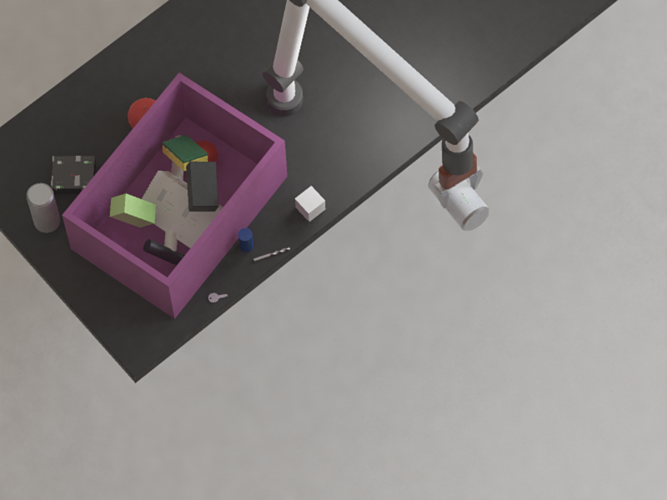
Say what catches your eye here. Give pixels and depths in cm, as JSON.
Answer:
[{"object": "block", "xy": [132, 210], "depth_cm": 529.9}, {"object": "cube", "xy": [310, 203], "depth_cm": 539.8}]

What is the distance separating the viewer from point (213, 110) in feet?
17.674

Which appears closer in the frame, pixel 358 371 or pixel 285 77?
pixel 285 77

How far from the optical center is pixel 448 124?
4989 mm

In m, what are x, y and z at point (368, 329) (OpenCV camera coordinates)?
(0.080, 0.185, 6.279)

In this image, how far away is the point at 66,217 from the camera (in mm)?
5254

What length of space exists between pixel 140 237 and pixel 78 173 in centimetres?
18.3

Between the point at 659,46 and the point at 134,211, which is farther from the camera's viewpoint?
the point at 659,46

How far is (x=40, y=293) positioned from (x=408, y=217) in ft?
2.902

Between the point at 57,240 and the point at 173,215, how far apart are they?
25.0 cm

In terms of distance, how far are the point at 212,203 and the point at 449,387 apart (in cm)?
112.9

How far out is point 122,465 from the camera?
6158mm

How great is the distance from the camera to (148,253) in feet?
17.728

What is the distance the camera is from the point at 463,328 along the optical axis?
6277 mm

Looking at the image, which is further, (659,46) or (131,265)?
(659,46)

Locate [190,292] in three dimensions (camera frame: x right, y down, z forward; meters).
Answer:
(-0.283, 0.083, 5.341)

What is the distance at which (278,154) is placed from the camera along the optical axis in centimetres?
532.7

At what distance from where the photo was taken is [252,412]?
6.204m
